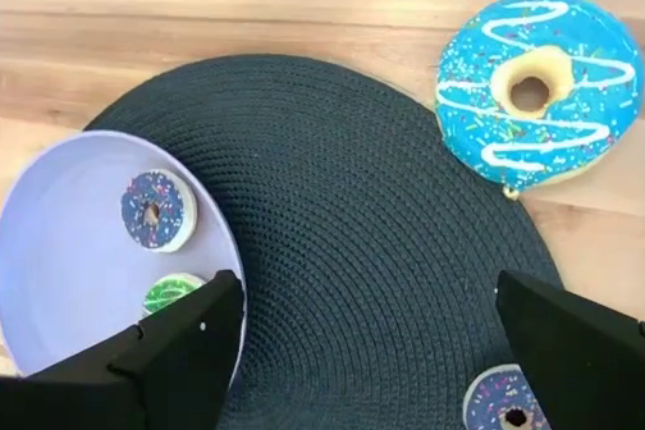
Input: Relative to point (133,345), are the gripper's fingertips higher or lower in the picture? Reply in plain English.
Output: The gripper's fingertips are higher in the picture.
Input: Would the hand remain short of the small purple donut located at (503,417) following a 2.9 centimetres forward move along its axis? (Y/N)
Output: Y.
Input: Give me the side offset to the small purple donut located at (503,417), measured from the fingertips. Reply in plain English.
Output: To be in line with the small purple donut located at (503,417), the fingertips should slide 72 millimetres right.
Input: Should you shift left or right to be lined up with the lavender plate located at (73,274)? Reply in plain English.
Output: For alignment with the lavender plate located at (73,274), the direction of travel is left.
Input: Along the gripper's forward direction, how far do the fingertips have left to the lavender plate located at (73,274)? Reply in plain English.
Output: Only counting the approach direction, the lavender plate located at (73,274) is forward of the fingertip plane by 154 millimetres.
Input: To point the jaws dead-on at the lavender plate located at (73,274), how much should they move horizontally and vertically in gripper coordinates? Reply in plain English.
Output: The sideways and vertical offset from the gripper's axis to the lavender plate located at (73,274) is 188 millimetres left and 82 millimetres down.
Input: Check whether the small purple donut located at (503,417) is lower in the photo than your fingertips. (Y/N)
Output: Y.
